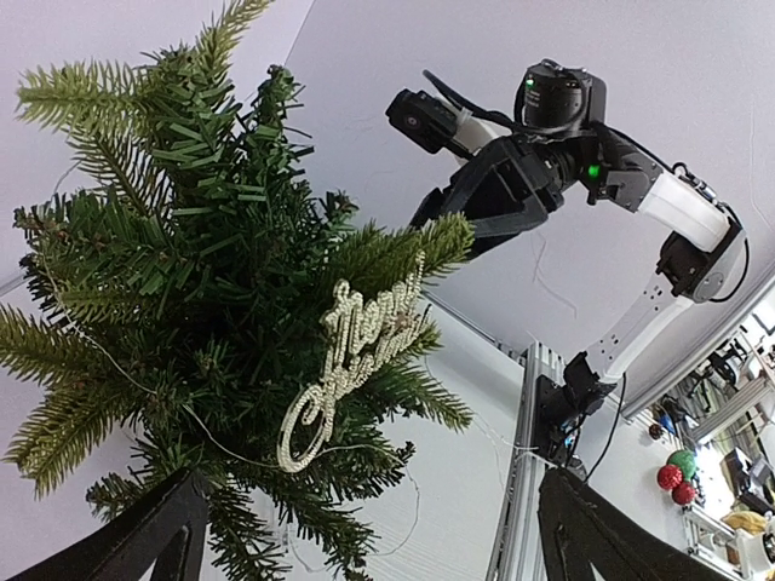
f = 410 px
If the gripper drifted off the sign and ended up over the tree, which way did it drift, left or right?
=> left
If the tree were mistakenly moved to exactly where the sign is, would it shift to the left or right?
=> right
